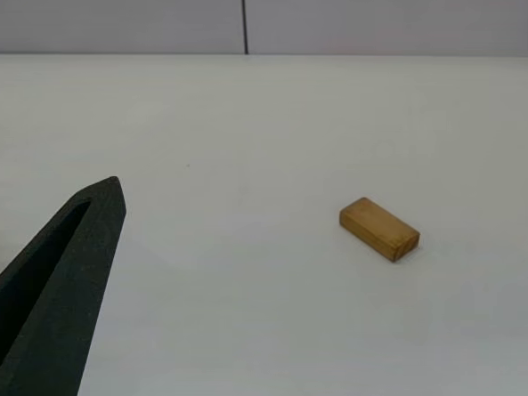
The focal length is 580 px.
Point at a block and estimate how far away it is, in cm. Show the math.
Pixel: (374, 225)
Edge pixels: (346, 207), (411, 250)
Span in pixels = √((411 − 346)² + (250 − 207)²) = 78 px
Actual span ≈ 6.1 cm
Depth = focal length × actual span ÷ span in pixels = 580 × 6.1 ÷ 78 = 45.4 cm
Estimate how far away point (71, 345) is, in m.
0.09
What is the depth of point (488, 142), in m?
0.55
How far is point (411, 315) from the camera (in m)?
0.39
